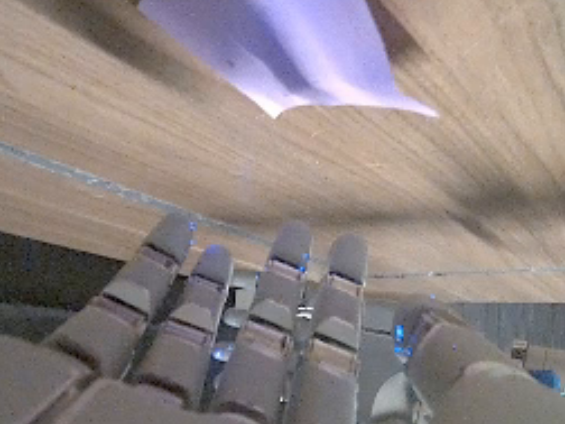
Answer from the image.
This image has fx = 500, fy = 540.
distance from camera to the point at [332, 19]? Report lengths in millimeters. approx. 172 millimeters
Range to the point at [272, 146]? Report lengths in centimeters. approx. 27.3 centimeters
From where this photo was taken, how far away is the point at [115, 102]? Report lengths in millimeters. approx. 239 millimeters
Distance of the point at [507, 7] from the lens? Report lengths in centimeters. approx. 16.2 centimeters
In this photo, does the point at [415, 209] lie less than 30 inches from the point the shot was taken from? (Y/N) Y
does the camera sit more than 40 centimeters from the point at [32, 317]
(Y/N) Y
